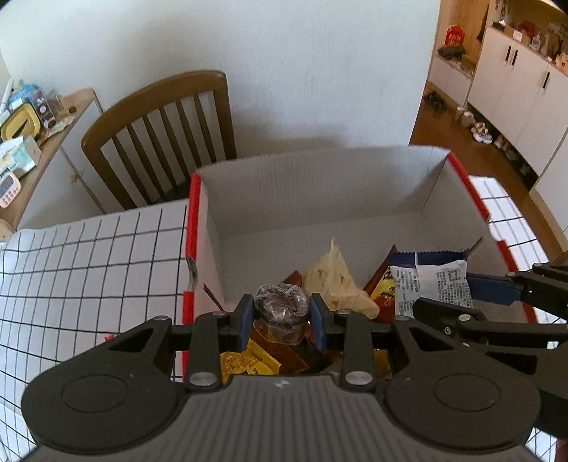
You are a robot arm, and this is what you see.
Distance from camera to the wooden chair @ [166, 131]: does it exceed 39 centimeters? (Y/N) Y
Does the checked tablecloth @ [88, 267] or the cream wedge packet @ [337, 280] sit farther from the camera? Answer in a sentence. That's the checked tablecloth.
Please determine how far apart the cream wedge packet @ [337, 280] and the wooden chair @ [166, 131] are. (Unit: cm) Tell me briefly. Roughly 72.4 centimeters in a straight line.
